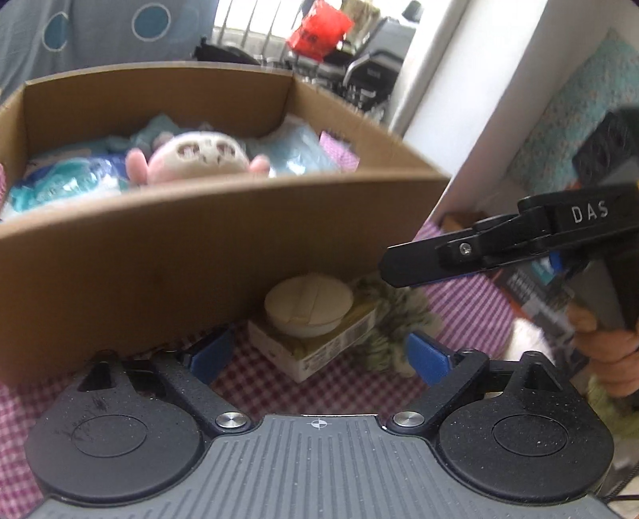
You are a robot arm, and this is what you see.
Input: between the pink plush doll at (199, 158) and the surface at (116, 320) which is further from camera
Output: the pink plush doll at (199, 158)
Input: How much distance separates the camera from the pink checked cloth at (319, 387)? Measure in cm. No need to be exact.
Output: about 18 centimeters
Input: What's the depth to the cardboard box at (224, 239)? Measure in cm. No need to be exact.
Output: about 13 centimeters
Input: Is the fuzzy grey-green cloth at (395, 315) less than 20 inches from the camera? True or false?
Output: true
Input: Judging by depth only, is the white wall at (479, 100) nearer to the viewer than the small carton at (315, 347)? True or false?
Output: false
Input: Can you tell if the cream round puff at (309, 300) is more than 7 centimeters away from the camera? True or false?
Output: true
